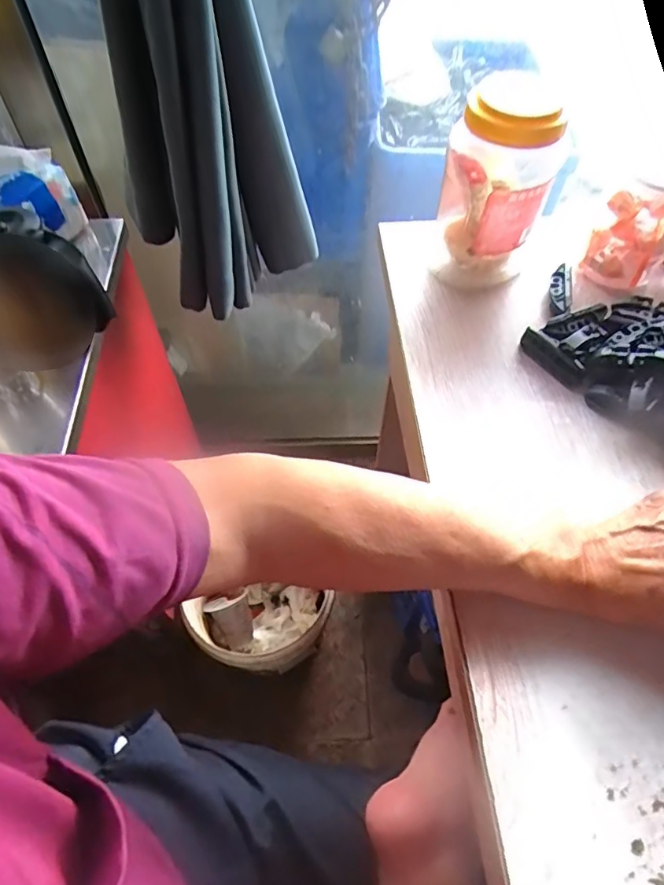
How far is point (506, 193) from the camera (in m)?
0.46
